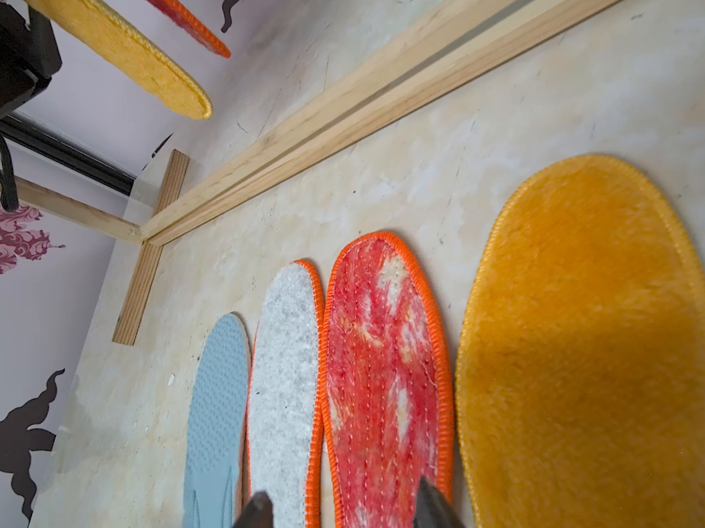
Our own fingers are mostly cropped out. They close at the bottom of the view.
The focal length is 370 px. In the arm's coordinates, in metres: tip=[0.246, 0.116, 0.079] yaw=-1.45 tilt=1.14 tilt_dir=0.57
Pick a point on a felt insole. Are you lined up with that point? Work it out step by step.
Felt insole: at (595, 390)
Where the gripper would land, going straight down: (463, 511)
Gap right in the picture ≈ 0.052 m
Gap up in the picture ≈ 0.032 m
Picture right, in the arm's axes = (cos(yaw), sin(yaw)) = (cos(-1.45), sin(-1.45)) = (0.121, -0.993)
Picture up, in the arm's axes = (-sin(yaw), cos(yaw)) = (0.993, 0.121)
Move = gap right × picture right + gap up × picture up = 0.052 × (0.121, -0.993) + 0.032 × (0.993, 0.121) = (0.038, -0.048) m
Target = tip + move = (0.246, 0.116) + (0.038, -0.048) = (0.284, 0.068) m
Distance to move = √(0.038² + (-0.048)²) = 0.061 m
Lined up (within 0.02 m)? 0.061 ≥ 0.02, so no
